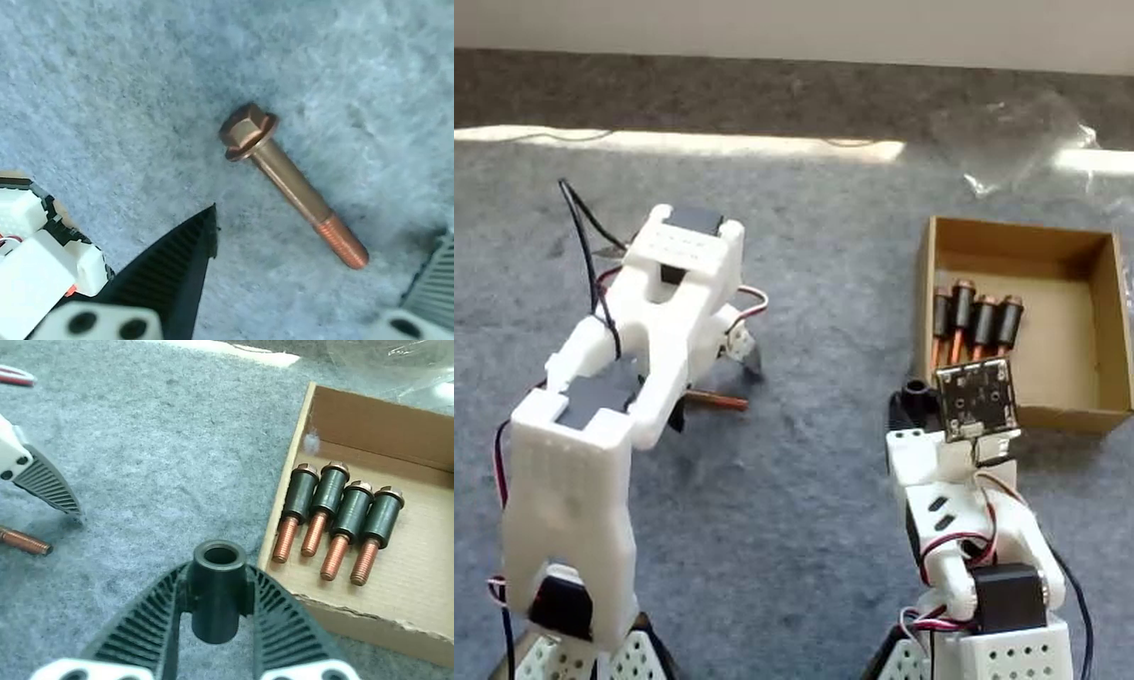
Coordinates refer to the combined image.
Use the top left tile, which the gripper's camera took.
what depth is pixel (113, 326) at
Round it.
~3 inches

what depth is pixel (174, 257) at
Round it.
~4 inches

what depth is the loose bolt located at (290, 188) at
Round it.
~4 inches

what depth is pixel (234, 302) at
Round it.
~7 inches

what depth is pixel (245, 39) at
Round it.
~4 inches

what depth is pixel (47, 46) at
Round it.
~5 inches

